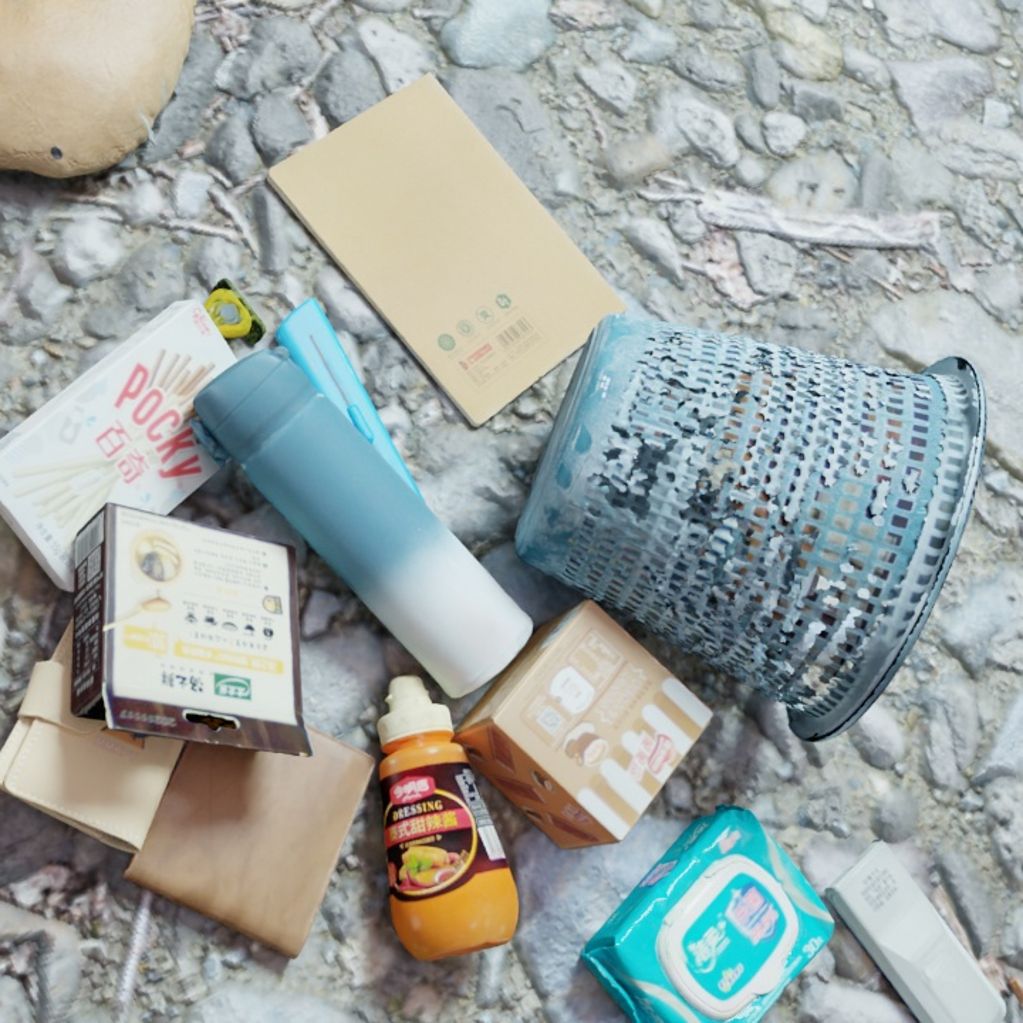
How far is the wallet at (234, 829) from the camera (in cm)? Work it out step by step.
Edge pixels: (314, 729), (223, 925)
Real size parallel to the image plane ≈ 11.4 cm
Size in pixels = √((314 - 223)² + (925 - 729)²) = 216 px
Focal length ≈ 1300 px
Distance = focal length × real size / size in pixels = 1300 × 11.4 / 216 = 68.6 cm
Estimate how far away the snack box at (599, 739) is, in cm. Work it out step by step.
Edge pixels: (653, 656), (516, 807)
Real size parallel to the image plane ≈ 11.3 cm
Size in pixels = √((653 - 516)² + (807 - 656)²) = 204 px
Distance = focal length × real size / size in pixels = 1300 × 11.3 / 204 = 72.0 cm
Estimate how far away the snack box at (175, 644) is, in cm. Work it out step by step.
Edge pixels: (189, 522), (191, 742)
Real size parallel to the image plane ≈ 11.3 cm
Size in pixels = √((191 - 189)² + (742 - 522)²) = 220 px
Distance = focal length × real size / size in pixels = 1300 × 11.3 / 220 = 66.8 cm
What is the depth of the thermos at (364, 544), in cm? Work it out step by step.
Edge pixels: (220, 373), (506, 668)
Real size parallel to the image plane ≈ 22.5 cm
Size in pixels = √((506 - 220)² + (668 - 373)²) = 411 px
Distance = focal length × real size / size in pixels = 1300 × 22.5 / 411 = 71.2 cm
